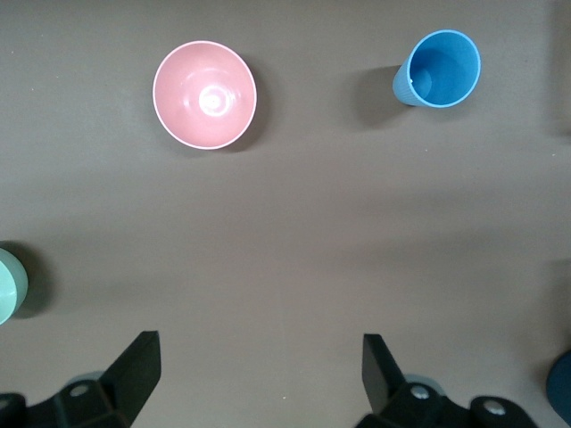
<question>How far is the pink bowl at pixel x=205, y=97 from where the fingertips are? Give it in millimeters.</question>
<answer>about 408 millimeters</answer>
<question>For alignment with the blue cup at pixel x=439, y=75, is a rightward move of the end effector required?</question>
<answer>yes</answer>
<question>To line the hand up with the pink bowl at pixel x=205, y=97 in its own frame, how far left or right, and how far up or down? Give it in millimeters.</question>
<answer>102 millimeters to the left; 188 millimeters up</answer>
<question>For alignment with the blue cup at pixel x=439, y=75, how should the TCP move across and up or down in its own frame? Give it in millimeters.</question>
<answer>219 millimeters to the right; 213 millimeters up</answer>
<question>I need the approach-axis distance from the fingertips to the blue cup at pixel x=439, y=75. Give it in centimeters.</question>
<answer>about 32.5 centimeters</answer>
